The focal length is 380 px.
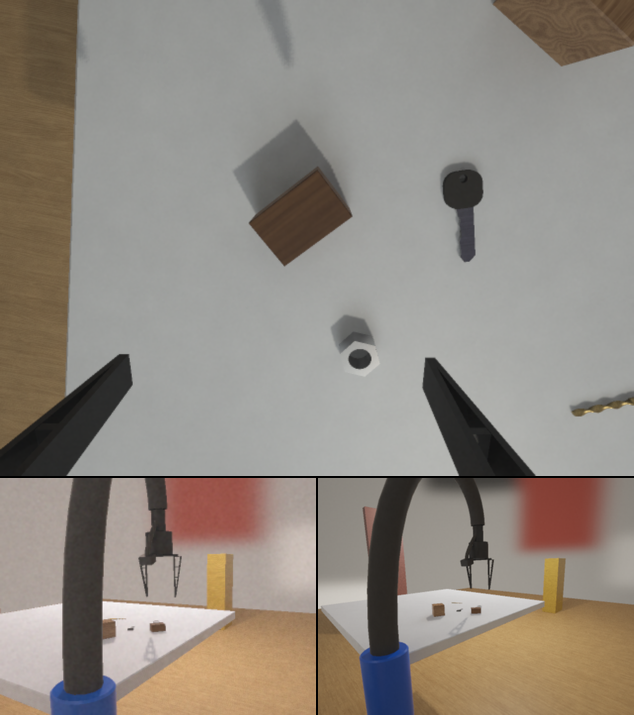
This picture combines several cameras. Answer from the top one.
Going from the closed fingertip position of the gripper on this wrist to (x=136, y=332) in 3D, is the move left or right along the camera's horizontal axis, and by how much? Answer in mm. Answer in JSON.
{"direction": "left", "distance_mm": 89}

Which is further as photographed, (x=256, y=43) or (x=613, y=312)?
(x=613, y=312)

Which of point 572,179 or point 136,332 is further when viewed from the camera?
point 136,332

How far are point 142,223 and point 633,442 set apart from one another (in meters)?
0.307

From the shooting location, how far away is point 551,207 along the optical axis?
0.615 feet

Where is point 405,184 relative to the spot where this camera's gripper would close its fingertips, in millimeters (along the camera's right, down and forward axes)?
(55, -64, 78)

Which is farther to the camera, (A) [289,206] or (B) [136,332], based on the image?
(B) [136,332]

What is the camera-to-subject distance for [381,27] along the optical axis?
0.549 feet

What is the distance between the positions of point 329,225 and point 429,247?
0.191 ft

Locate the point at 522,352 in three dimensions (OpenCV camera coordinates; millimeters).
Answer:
(114, 63, 209)

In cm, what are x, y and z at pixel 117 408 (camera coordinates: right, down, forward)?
(-11.8, 10.1, 22.3)

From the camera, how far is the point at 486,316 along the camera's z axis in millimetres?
204

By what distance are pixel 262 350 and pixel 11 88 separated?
96.6cm

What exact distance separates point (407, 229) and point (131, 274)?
5.78 inches

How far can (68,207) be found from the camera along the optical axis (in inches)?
35.15

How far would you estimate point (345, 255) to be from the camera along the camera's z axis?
196 millimetres

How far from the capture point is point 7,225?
0.906 metres

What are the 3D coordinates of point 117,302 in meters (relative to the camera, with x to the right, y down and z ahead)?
(-0.108, 0.035, 0.205)

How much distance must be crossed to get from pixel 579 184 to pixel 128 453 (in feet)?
0.967

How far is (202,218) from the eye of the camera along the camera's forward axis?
7.55 inches

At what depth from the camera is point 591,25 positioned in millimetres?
135

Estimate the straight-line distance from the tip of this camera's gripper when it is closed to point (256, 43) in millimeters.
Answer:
141

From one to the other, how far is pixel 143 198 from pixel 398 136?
130 mm

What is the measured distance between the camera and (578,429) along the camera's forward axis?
222 mm
